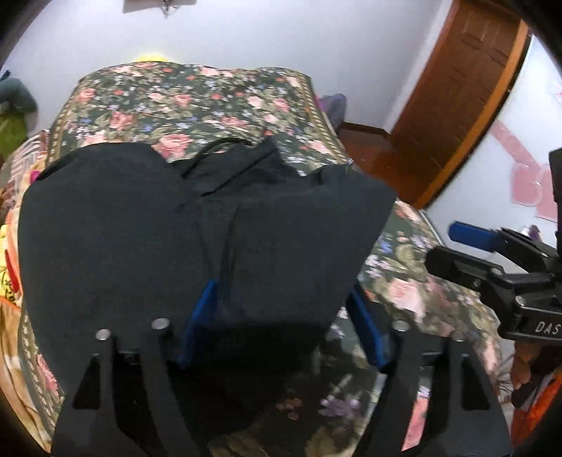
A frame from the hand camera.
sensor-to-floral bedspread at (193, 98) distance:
419 mm.
